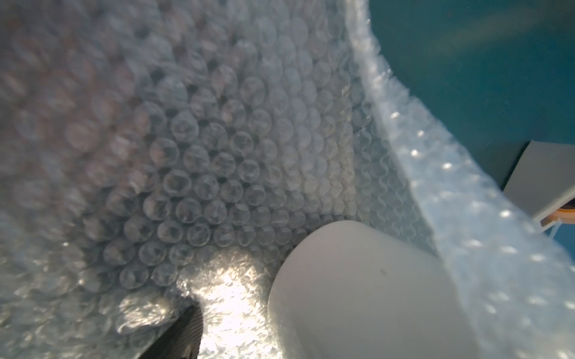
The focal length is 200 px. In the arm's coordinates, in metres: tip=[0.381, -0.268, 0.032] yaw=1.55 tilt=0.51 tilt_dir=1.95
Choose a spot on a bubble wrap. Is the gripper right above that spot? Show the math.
Bubble wrap: at (144, 222)
Where the gripper would land: (274, 281)
Error right in the image ≈ -0.051 m
Error up in the image ≈ 0.042 m
Image right, in the arm's axes = (cos(yaw), sin(yaw)) = (cos(1.55), sin(1.55)) = (0.021, 1.000)
Image up, in the arm's axes = (-sin(yaw), cos(yaw)) = (-1.000, 0.021)
Move = error right * image right + error up * image up = -0.051 * (0.021, 1.000) + 0.042 * (-1.000, 0.021) = (-0.043, -0.050) m
New position = tip + move = (0.381, -0.268) + (-0.043, -0.050) = (0.338, -0.318) m
Distance to move = sqrt((-0.043)^2 + (-0.050)^2) = 0.066 m
Lined up (within 0.02 m)? 0.066 >= 0.02, so no
